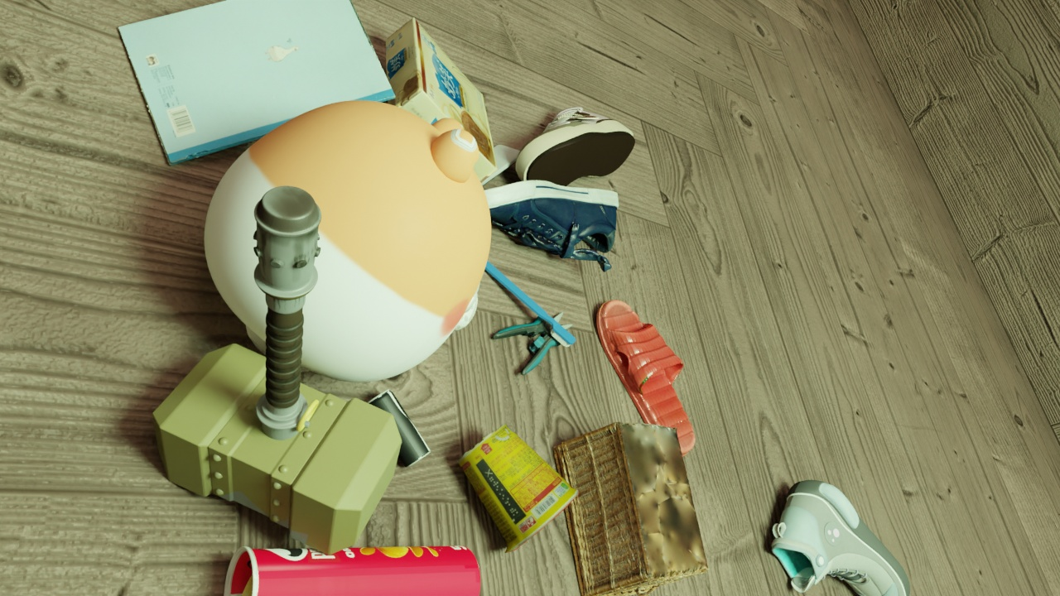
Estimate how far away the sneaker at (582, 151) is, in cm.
119.3
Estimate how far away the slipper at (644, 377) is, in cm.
109.8
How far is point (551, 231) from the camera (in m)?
1.018
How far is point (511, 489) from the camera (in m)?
0.787
